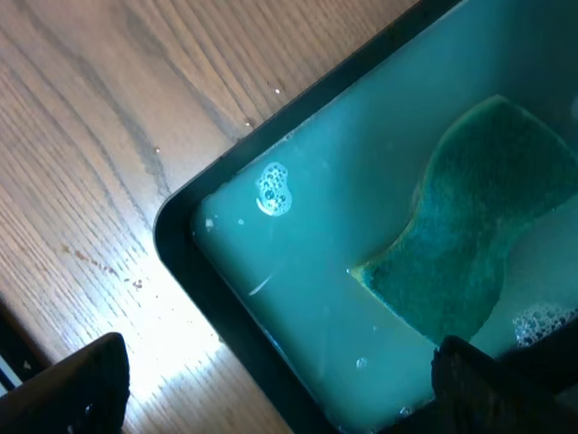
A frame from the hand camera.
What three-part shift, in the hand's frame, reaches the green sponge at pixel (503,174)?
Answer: Right: 4.2 in, up: 0.4 in, forward: 4.1 in.
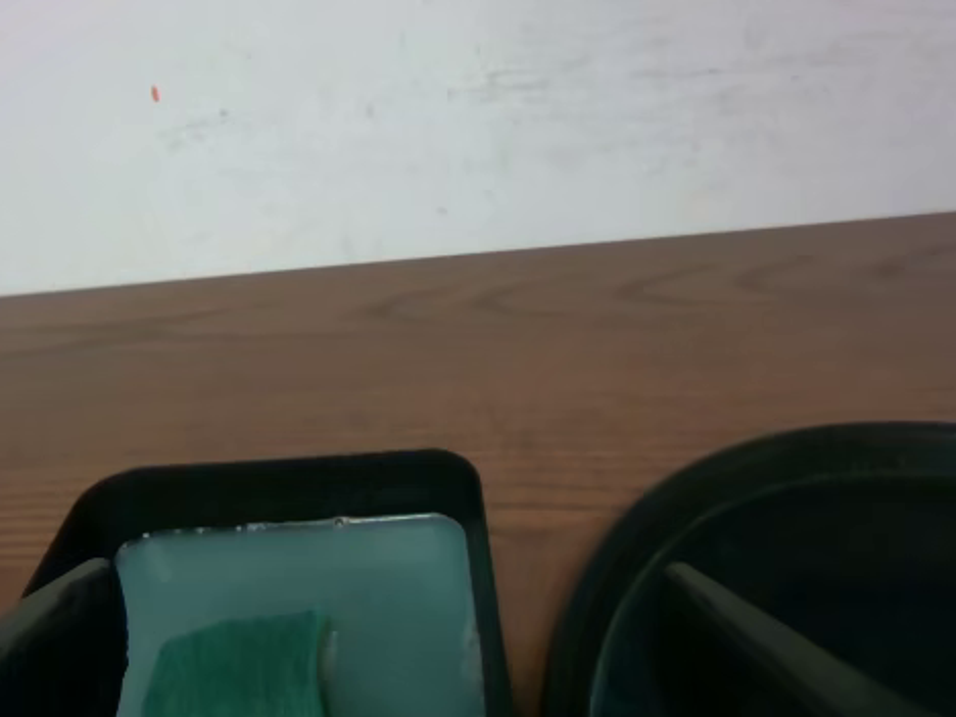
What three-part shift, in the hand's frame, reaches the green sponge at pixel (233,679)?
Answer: Left: 2.1 in, down: 5.2 in, forward: 3.6 in.
